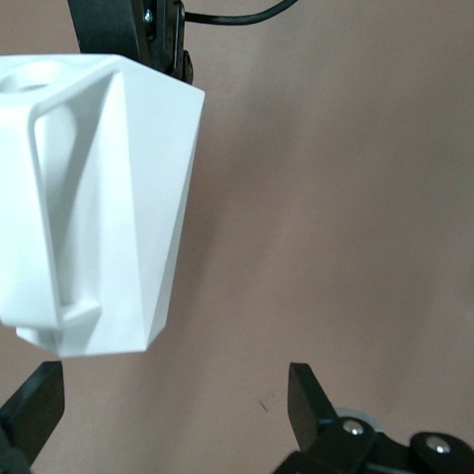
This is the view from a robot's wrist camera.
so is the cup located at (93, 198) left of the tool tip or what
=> yes
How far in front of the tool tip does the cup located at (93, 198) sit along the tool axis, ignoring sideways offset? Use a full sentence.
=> Ignoring sideways offset, the cup located at (93, 198) is ahead of the fingertips along the approach axis by 2.5 cm.
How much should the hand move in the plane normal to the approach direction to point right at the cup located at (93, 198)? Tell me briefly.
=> It's 4.0 cm to the left and 8.0 cm up.
